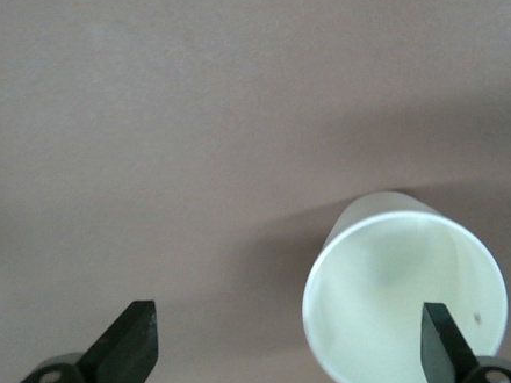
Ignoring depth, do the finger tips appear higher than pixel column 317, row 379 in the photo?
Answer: Yes.
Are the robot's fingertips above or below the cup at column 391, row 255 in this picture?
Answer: Below.
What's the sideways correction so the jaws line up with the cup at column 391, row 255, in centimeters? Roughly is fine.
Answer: Right 5 cm.
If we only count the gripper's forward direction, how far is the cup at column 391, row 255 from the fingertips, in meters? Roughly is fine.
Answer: Approx. 0.08 m.
